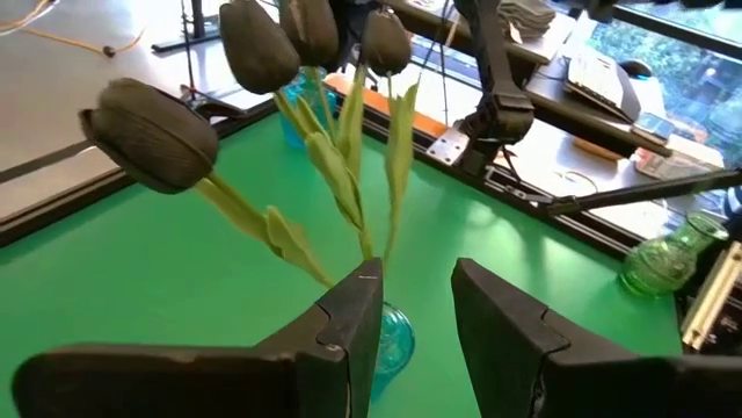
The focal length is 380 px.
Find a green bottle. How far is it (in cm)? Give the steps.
Pixel: (657, 268)
Edges: (633, 292), (709, 216)
Apparent size = sqrt((709 - 633)^2 + (292 - 216)^2) = 107 px
Physical size ≈ 14.1 cm
Depth = focal length * physical size / apparent size = 380 * 14.1 / 107 = 50.1 cm
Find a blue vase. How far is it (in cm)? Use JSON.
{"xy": [398, 337], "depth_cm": 31.7}
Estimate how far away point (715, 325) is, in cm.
59.5
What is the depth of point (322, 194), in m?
0.568
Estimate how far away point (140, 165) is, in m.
0.131
